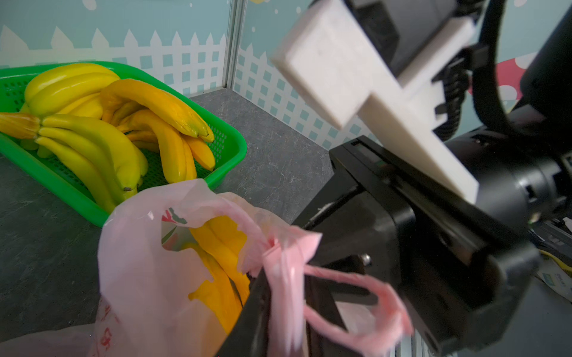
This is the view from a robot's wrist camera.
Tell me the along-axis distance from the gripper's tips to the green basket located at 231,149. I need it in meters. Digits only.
0.336
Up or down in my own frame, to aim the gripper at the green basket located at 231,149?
down
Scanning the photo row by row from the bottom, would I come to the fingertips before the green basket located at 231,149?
yes
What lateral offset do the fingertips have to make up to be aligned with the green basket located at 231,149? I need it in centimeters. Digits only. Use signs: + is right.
-12.1
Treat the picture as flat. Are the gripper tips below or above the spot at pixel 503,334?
above
